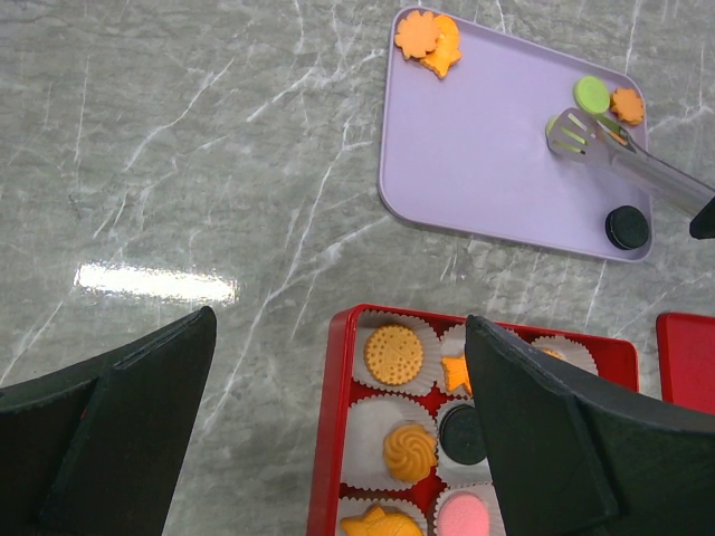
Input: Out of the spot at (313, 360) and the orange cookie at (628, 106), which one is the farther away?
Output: The orange cookie at (628, 106).
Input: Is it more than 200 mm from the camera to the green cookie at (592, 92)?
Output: Yes.
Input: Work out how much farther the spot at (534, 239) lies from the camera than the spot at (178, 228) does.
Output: Roughly 92 mm.
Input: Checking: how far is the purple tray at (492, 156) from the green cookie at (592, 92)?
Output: Roughly 157 mm.
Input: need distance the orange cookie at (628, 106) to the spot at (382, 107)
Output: Roughly 287 mm.
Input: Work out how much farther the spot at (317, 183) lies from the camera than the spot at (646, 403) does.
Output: Roughly 295 mm.
